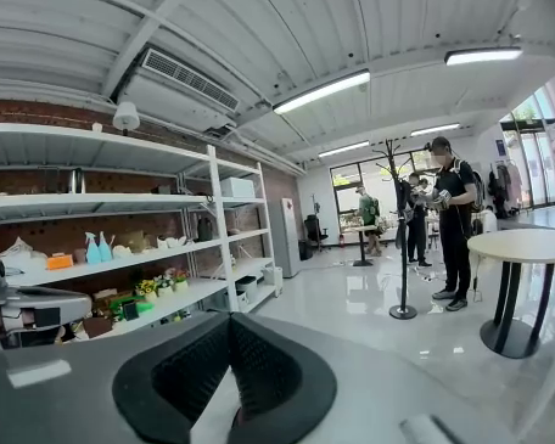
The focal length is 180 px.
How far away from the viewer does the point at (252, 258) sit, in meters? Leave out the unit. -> 2.561
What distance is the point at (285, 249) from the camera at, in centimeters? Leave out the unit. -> 322.3
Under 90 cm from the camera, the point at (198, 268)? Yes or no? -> No
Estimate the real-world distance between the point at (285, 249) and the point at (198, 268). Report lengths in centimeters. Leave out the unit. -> 162.5
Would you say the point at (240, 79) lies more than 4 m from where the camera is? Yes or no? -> No
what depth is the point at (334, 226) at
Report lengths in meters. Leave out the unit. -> 5.573
